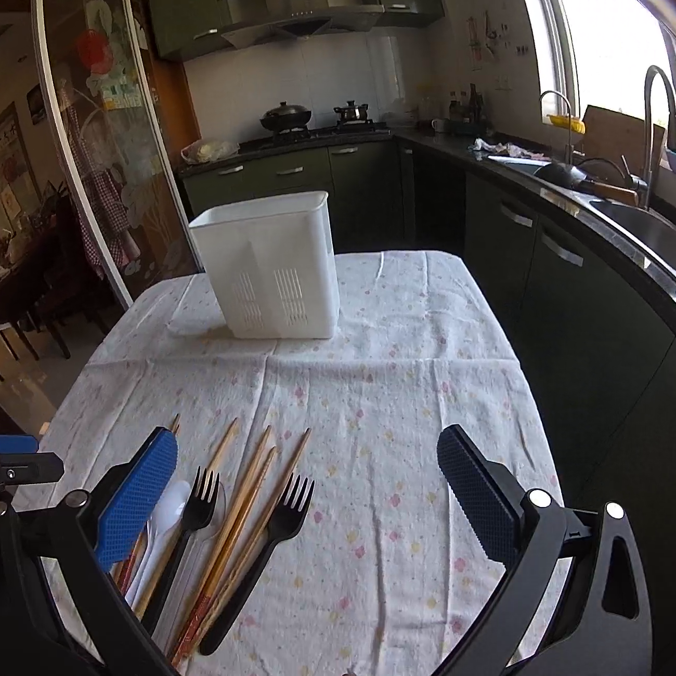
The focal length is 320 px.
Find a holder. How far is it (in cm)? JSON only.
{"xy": [275, 265], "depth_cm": 31.7}
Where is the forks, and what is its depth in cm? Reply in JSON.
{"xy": [277, 525], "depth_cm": 21.8}
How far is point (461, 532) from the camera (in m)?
0.18
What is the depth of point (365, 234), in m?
1.91
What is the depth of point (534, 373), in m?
0.62
